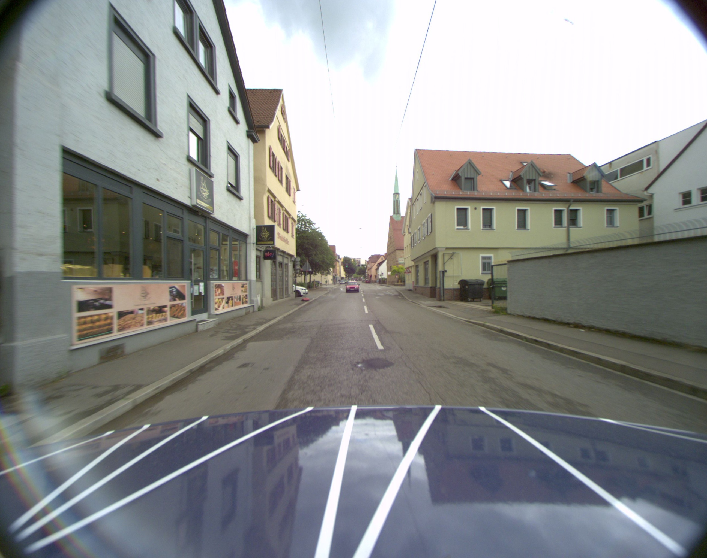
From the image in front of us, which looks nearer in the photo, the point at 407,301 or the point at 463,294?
the point at 463,294

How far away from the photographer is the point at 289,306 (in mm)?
15308

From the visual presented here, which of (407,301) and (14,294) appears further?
(407,301)

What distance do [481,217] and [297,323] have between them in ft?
46.0

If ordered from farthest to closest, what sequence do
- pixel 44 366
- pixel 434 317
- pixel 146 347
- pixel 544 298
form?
pixel 434 317, pixel 544 298, pixel 146 347, pixel 44 366

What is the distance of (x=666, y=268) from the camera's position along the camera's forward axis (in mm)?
4975

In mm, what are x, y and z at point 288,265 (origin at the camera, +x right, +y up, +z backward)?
(-5117, 1267, -19182)

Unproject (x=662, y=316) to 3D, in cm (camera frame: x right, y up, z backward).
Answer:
(629, -72, -509)

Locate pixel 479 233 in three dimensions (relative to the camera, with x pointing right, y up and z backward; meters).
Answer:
(8.41, 3.22, -16.69)

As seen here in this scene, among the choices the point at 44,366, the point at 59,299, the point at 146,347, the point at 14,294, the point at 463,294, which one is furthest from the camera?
the point at 463,294

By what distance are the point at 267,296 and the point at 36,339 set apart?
10.2m

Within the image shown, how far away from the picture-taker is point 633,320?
220 inches

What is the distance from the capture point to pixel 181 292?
6806 mm

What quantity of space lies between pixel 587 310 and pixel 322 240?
33.4m

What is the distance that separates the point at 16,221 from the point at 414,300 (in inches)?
707

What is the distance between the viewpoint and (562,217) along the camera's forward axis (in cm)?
1736

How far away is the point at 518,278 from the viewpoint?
9.22 m

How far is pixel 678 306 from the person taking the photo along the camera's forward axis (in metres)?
4.83

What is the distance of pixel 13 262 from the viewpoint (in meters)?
3.36

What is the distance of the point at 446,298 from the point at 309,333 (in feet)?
37.7

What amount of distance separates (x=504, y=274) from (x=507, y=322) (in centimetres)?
957

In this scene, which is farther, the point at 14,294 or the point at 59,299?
the point at 59,299

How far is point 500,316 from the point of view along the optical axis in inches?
402
